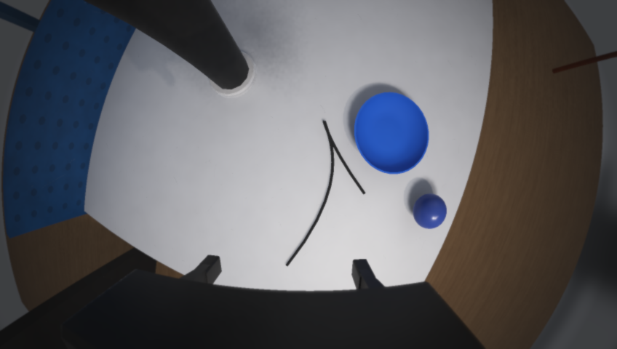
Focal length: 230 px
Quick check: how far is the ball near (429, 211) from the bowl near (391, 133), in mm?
It's about 157 millimetres.
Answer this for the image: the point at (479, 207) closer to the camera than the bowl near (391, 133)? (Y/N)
N.
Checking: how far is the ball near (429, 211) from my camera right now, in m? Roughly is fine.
Its depth is about 0.36 metres.
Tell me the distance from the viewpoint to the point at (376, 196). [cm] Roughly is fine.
Around 41 centimetres.
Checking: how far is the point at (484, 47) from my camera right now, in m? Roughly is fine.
The point at (484, 47) sits about 0.40 metres away.
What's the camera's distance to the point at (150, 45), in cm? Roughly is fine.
Looks like 37 centimetres.
